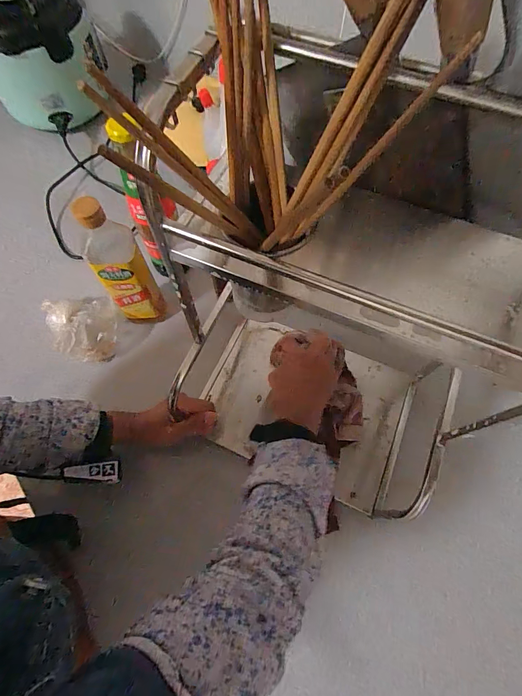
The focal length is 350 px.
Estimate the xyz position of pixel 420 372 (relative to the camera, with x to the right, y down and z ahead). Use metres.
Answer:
(0.237, 0.036, 0.519)

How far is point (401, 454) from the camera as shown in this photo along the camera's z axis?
496mm

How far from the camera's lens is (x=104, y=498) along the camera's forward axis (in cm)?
49.7

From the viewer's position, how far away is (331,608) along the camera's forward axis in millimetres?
451

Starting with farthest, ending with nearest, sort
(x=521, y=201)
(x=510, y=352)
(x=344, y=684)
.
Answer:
(x=344, y=684)
(x=521, y=201)
(x=510, y=352)

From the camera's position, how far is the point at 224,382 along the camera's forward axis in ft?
1.783

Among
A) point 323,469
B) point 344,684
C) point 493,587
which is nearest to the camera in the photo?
point 323,469

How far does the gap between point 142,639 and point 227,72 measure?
36.0cm

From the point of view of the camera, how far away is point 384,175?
0.258 metres

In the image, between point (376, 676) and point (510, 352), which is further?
point (376, 676)

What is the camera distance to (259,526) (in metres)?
0.311

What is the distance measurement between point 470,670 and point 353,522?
0.196 metres

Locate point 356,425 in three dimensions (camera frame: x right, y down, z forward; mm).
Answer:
(136, 111, 499)

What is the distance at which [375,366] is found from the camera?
0.545 metres

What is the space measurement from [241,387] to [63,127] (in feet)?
2.225

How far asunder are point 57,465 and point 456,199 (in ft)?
1.643

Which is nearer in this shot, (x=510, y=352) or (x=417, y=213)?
(x=510, y=352)

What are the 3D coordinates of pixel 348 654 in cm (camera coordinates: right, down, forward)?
(10.6, 37.1, 42.5)

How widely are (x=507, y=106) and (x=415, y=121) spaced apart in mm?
47

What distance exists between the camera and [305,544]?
31.1 cm

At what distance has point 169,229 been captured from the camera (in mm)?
239

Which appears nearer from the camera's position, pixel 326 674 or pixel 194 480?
pixel 326 674

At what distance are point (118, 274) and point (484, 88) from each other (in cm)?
42.2
